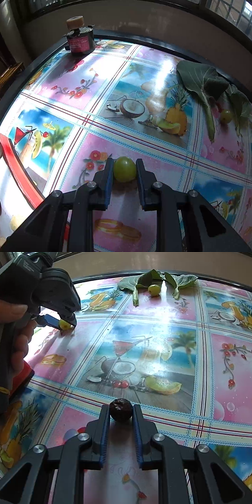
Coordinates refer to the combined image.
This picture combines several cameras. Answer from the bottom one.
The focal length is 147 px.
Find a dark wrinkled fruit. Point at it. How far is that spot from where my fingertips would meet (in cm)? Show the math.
Where the fingertips would meet: at (120, 413), depth ≈ 12.9 cm
Dark wrinkled fruit: at (120, 409), depth ≈ 10.6 cm
Ahead = object depth - fingertip depth = 10.6 - 12.9 = -2.3 cm
Right of the fingertips ≈ 0.0 cm
Down from the fingertips ≈ -0.9 cm
Distance = √(ahead² + right² + down²) = √((-2.3)² + 0.0² + (-0.9)²) = 2.5 cm
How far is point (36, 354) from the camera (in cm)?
21.8
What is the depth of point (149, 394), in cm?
13.6
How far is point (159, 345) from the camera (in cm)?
17.0
